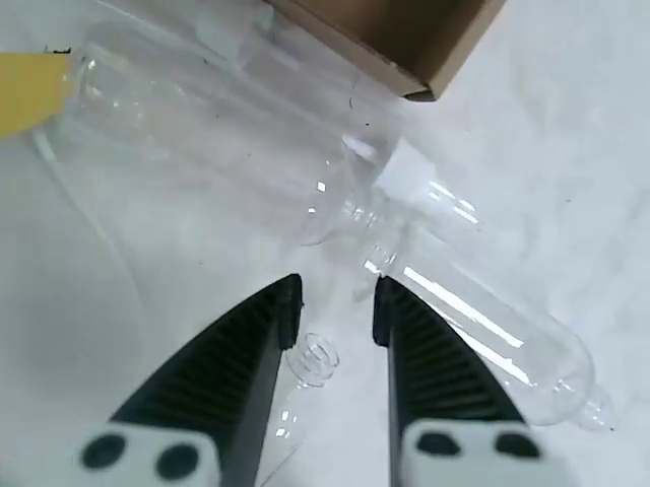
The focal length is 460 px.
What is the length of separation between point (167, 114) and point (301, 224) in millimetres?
68

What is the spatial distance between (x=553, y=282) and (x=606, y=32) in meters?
0.101

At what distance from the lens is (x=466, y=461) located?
0.239ft

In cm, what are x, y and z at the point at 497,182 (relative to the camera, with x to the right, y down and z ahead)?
(6.6, -2.5, 18.6)

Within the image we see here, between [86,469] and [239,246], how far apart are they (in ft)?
0.414

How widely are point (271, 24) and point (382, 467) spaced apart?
19.6 centimetres

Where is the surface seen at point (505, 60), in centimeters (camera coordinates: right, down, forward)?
(6.6, -7.1, 17.8)

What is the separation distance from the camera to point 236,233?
7.49 inches

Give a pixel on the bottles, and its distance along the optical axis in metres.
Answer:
[478, 303], 0.196 metres

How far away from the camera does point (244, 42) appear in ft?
0.553

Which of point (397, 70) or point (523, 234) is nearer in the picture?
point (397, 70)

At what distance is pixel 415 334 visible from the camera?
0.115 meters

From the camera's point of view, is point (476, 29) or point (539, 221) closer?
point (476, 29)

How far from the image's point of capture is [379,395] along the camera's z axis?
206 millimetres

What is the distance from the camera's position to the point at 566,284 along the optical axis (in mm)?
197

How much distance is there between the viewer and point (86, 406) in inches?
8.27

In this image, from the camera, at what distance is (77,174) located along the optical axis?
18.6 centimetres
